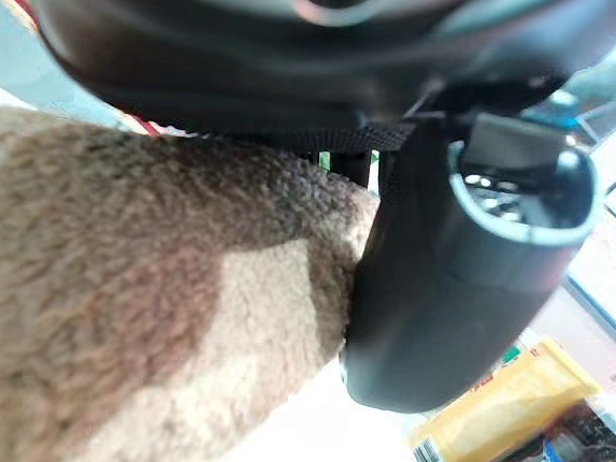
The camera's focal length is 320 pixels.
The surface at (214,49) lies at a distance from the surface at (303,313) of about 2.0 inches.
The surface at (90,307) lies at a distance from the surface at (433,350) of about 2.3 inches.
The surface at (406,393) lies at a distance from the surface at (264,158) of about 2.5 inches.
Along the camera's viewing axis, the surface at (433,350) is 2.4 inches out.
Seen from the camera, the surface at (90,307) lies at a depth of 1.9 inches.
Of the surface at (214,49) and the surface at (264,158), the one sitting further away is the surface at (264,158).
